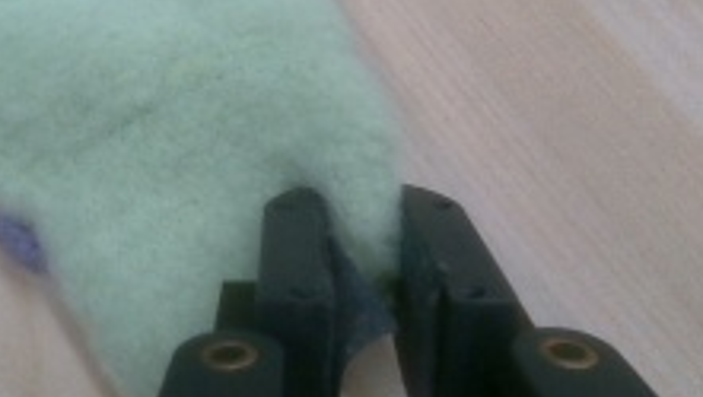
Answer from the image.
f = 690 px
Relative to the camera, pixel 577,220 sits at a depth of one hundred twenty-nine millimetres.
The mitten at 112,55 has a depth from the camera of ninety-four millimetres.
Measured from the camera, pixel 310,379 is sixty-nine millimetres away.
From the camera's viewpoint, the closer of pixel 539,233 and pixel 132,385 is pixel 132,385.
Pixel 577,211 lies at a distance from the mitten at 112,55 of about eighty-six millimetres.
